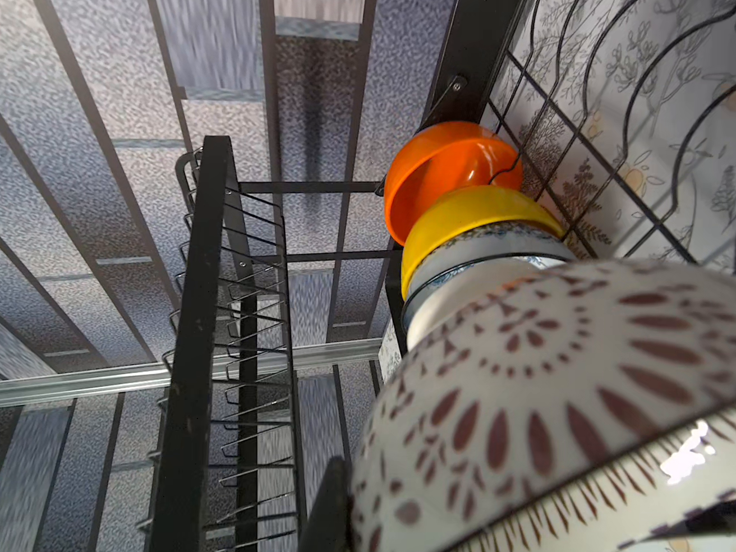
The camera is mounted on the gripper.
the spot at pixel (640,32) observed depth: 20 centimetres
the spot at pixel (106,276) observed depth: 56 centimetres
the spot at pixel (537,183) observed depth: 29 centimetres
the spot at pixel (395,485) observed depth: 6 centimetres
the spot at pixel (386,38) observed depth: 37 centimetres
the spot at pixel (224,118) observed depth: 40 centimetres
the spot at pixel (141,274) z distance from camera: 57 centimetres
est. distance the spot at pixel (395,485) to the spot at pixel (141,274): 61 centimetres
